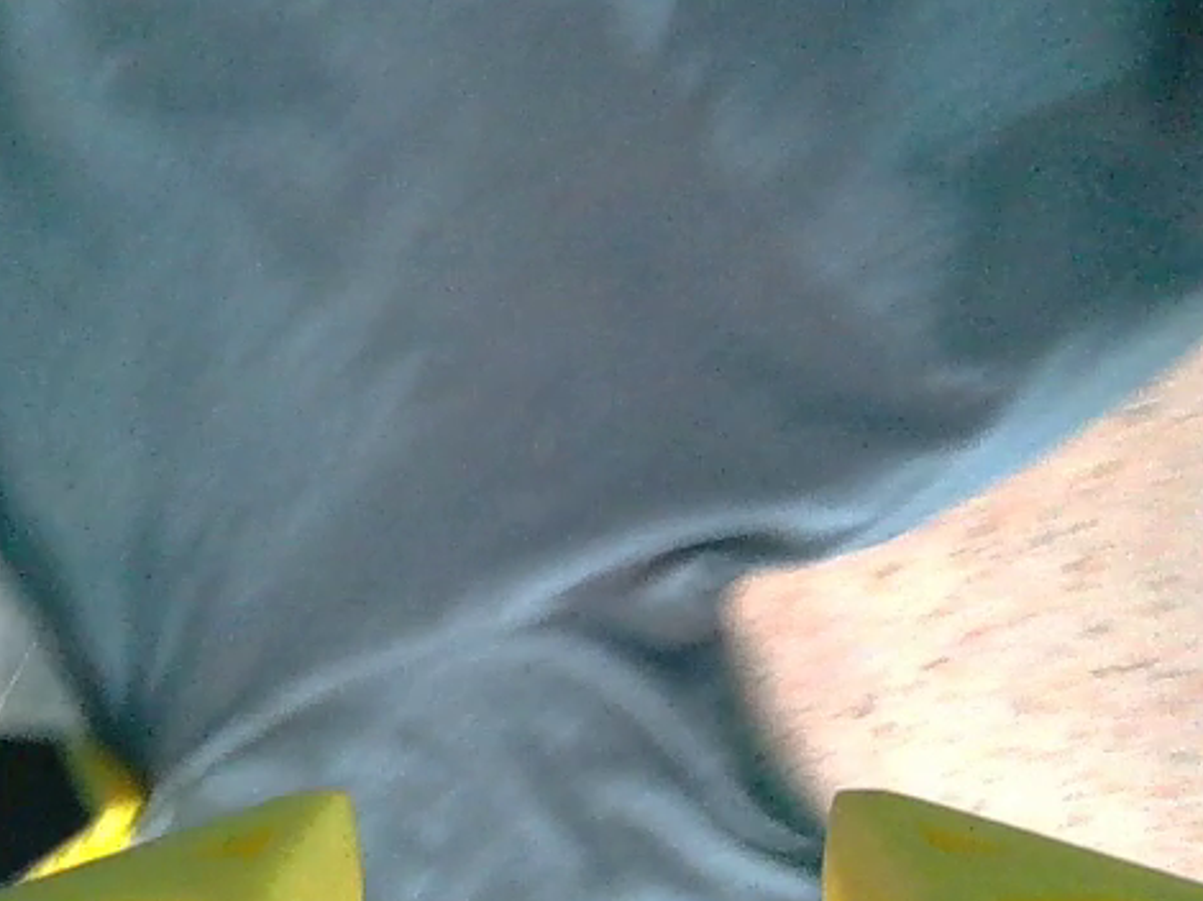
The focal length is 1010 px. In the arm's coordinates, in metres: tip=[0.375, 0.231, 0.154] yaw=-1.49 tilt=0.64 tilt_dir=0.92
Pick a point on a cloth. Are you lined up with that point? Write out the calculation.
Cloth: at (472, 252)
Going straight down, the gripper lands at: (903, 602)
Error right in the picture: about -0.108 m
Error up in the picture: about 0.084 m
Picture right, in the arm's axes = (cos(yaw), sin(yaw)) = (cos(-1.49), sin(-1.49)) = (0.081, -0.997)
Picture up, in the arm's axes = (-sin(yaw), cos(yaw)) = (0.997, 0.081)
Move = error right * picture right + error up * picture up = -0.108 * (0.081, -0.997) + 0.084 * (0.997, 0.081) = (0.075, 0.114) m
Goal = tip + move = (0.375, 0.231) + (0.075, 0.114) = (0.450, 0.345) m
Distance to move = sqrt(0.075^2 + 0.114^2) = 0.136 m
Lined up (within 0.02 m)? 0.136 >= 0.02, so no
